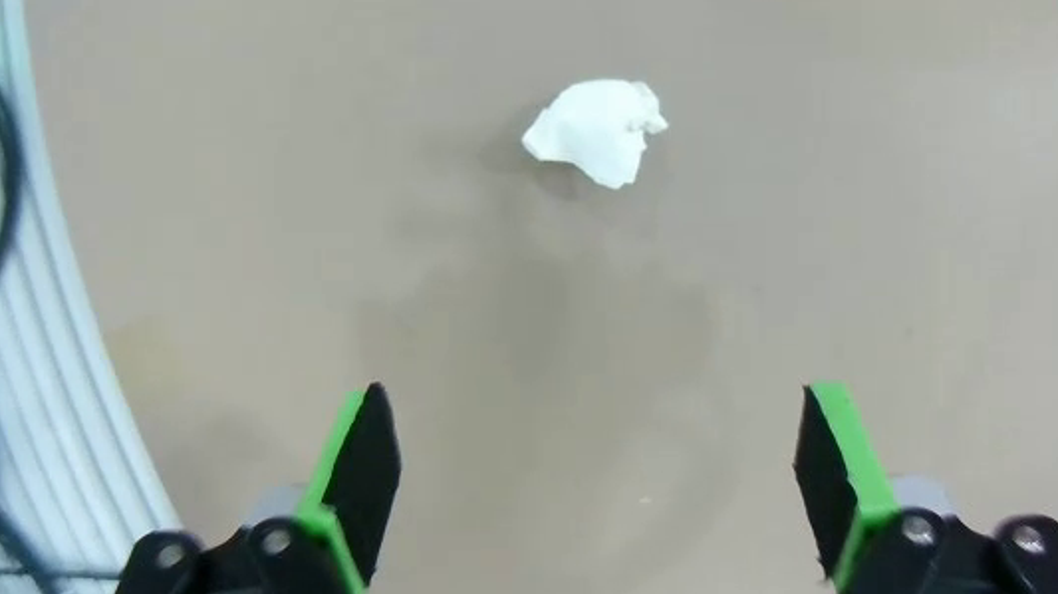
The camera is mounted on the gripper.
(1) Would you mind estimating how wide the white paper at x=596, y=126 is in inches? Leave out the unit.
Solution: 1.7
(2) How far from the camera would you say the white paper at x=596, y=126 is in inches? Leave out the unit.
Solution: 12.1
